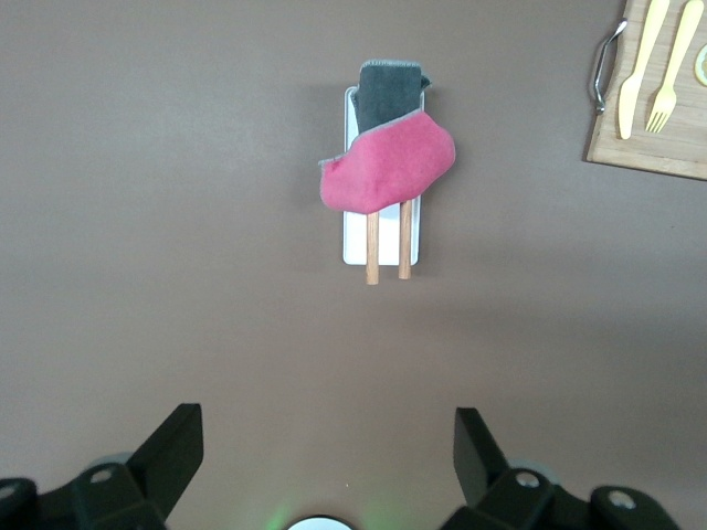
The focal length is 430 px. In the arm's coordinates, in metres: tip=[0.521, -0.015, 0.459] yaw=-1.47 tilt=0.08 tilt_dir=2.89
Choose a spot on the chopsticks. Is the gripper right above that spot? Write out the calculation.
Chopsticks: at (372, 250)
Where the gripper would land: (358, 262)
Error right in the image ≈ 0.020 m
Error up in the image ≈ 0.031 m
Image right, in the arm's axes = (cos(yaw), sin(yaw)) = (cos(-1.47), sin(-1.47)) = (0.101, -0.995)
Image up, in the arm's axes = (-sin(yaw), cos(yaw)) = (0.995, 0.101)
Move = error right · image right + error up · image up = 0.020 · (0.101, -0.995) + 0.031 · (0.995, 0.101) = (0.033, -0.017) m
Target = tip + move = (0.521, -0.015) + (0.033, -0.017) = (0.554, -0.032) m
Distance to move = √(0.033² + (-0.017)²) = 0.037 m
Lined up (within 0.02 m)? 0.037 ≥ 0.02, so no
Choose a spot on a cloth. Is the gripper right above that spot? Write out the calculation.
Cloth: at (389, 166)
Where the gripper would land: (358, 262)
Error right in the image ≈ 0.039 m
Error up in the image ≈ 0.124 m
Image right, in the arm's axes = (cos(yaw), sin(yaw)) = (cos(-1.47), sin(-1.47)) = (0.101, -0.995)
Image up, in the arm's axes = (-sin(yaw), cos(yaw)) = (0.995, 0.101)
Move = error right · image right + error up · image up = 0.039 · (0.101, -0.995) + 0.124 · (0.995, 0.101) = (0.127, -0.026) m
Target = tip + move = (0.521, -0.015) + (0.127, -0.026) = (0.648, -0.041) m
Distance to move = √(0.127² + (-0.026)²) = 0.130 m
Lined up (within 0.02 m)? 0.130 ≥ 0.02, so no
